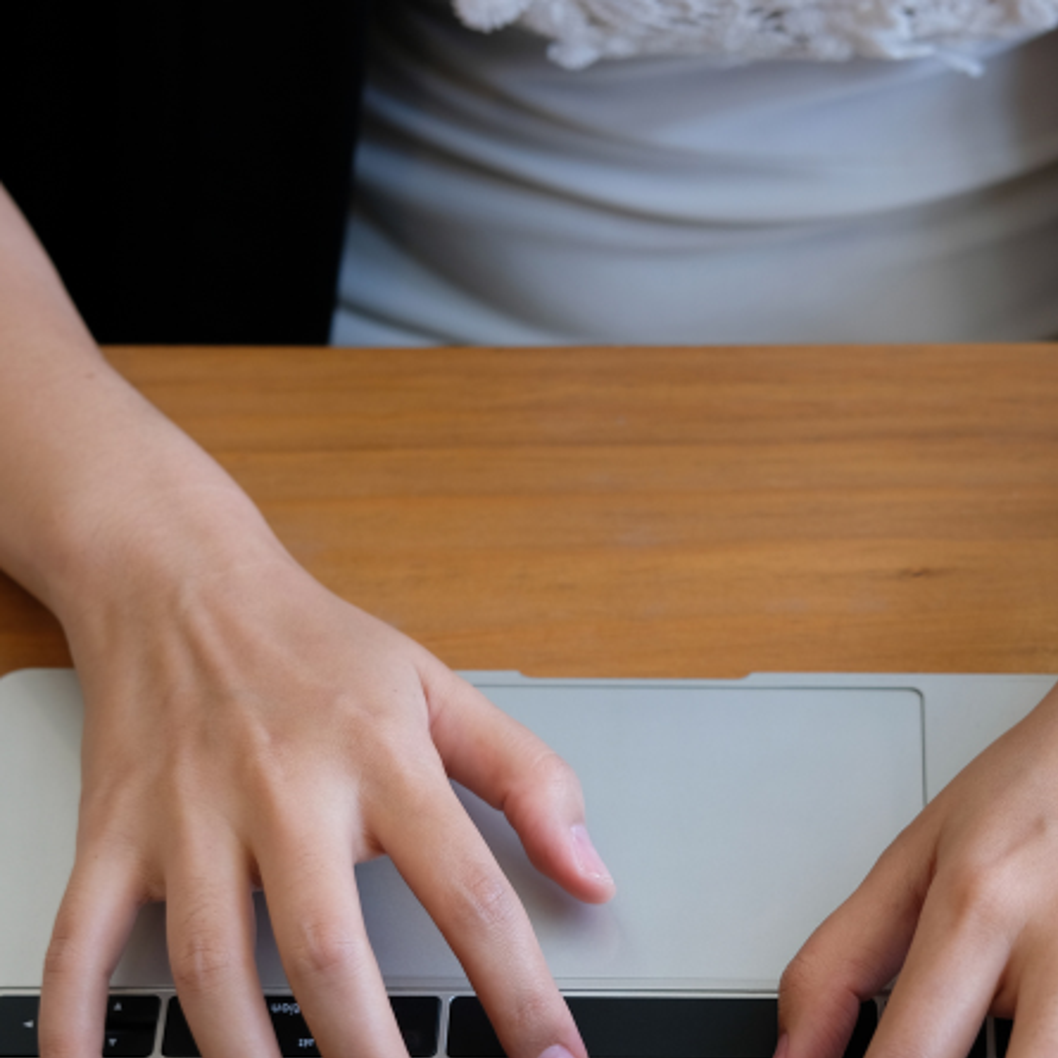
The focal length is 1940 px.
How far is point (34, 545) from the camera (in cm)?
47.8
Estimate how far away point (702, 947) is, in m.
0.428
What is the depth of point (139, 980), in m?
0.428
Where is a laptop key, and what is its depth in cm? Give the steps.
Position in the image: (678, 1028)
Opposite edges: (576, 1023), (776, 1030)
Apparent size = sqrt((776 - 576)^2 + (1030 - 1023)^2) = 200 px
Real size ≈ 4.3 cm
Depth = focal length * real size / apparent size = 1940 * 4.3 / 200 = 41.7 cm
